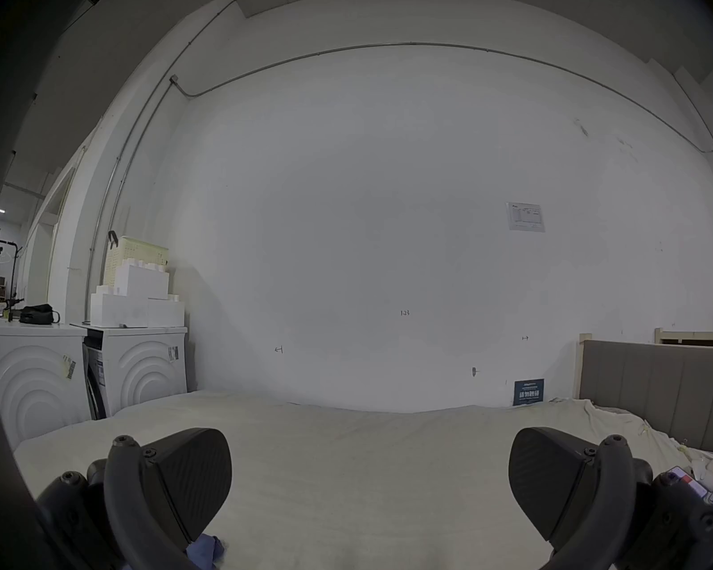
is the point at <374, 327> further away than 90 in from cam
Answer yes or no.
No.
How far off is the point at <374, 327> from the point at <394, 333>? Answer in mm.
101 mm.
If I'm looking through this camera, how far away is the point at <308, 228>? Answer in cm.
132.5 cm.
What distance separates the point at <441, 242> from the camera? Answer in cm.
118.6 cm.
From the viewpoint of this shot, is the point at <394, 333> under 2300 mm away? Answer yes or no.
Yes.
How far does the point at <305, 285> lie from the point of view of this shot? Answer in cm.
127.9 cm.
